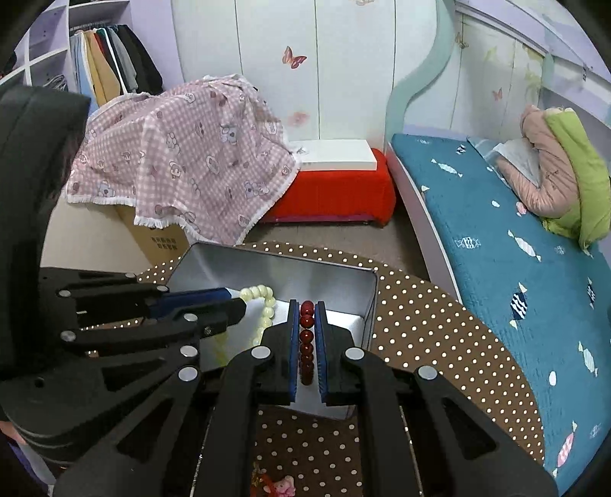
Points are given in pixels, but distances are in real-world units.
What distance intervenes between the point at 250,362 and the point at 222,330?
0.056 metres

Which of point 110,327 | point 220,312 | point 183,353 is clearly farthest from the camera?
point 110,327

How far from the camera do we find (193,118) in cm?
63.6

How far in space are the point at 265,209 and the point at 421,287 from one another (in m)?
0.949

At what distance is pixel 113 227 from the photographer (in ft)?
2.505

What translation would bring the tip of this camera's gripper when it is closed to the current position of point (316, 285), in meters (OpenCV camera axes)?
(0.007, -0.010, 0.043)

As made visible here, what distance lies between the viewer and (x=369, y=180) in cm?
103.9

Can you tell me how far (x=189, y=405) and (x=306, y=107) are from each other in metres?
1.334

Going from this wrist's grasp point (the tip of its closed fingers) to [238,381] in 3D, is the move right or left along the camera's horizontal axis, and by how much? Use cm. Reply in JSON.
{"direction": "left", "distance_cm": 2.2}

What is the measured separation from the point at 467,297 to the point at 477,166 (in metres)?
0.823

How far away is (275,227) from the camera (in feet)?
4.358

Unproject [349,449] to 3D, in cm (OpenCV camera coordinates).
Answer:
(3.1, 14.0, 11.9)

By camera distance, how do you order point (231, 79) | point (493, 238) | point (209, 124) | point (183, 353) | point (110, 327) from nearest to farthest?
1. point (183, 353)
2. point (110, 327)
3. point (493, 238)
4. point (209, 124)
5. point (231, 79)

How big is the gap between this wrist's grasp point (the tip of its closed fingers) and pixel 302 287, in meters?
0.050

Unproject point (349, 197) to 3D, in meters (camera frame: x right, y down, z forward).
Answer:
(0.218, -0.250, 1.116)

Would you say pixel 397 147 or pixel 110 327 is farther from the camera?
pixel 397 147

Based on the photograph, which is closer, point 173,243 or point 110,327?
point 110,327

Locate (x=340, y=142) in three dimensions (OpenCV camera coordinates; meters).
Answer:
(0.195, -0.589, 1.204)

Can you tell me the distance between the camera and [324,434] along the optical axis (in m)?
0.129

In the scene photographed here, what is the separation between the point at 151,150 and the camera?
0.509 meters

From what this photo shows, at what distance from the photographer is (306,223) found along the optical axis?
133.1 cm

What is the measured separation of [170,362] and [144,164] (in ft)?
2.163

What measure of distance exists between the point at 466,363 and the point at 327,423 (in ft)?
0.409

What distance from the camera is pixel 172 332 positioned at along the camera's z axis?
8.3 centimetres

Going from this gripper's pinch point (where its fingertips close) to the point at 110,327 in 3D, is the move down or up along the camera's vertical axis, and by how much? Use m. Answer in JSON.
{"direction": "down", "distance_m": 0.053}

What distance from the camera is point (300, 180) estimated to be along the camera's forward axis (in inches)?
41.93
